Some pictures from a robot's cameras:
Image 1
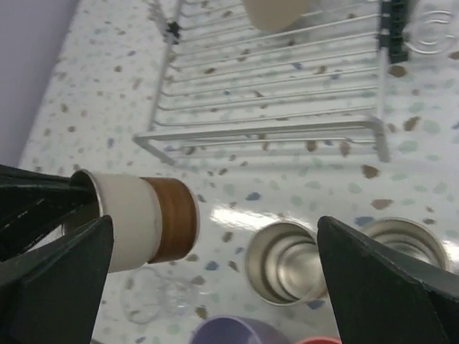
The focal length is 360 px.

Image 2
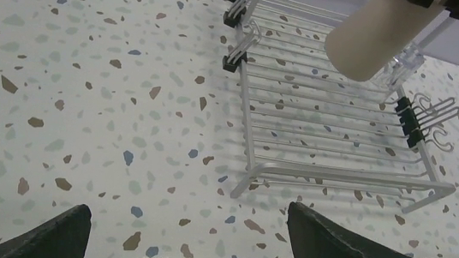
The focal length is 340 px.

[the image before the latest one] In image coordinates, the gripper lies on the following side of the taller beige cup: right.
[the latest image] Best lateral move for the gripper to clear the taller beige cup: left.
